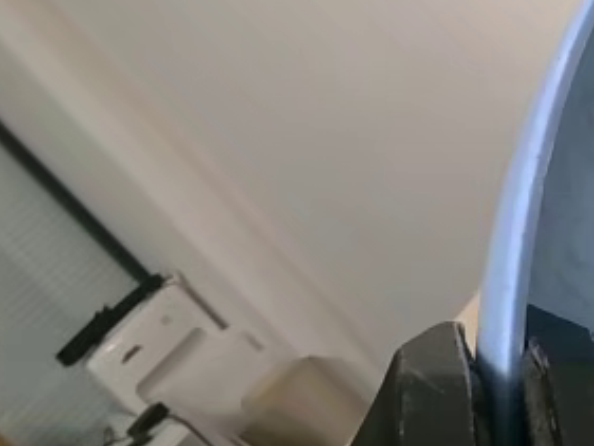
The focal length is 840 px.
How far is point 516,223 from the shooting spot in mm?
82

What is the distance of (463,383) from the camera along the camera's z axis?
0.243 feet

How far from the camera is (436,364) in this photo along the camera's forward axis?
77 millimetres

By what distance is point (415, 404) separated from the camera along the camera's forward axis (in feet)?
0.235

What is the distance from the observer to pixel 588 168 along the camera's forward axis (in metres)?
0.115

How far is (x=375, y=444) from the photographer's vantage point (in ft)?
0.235
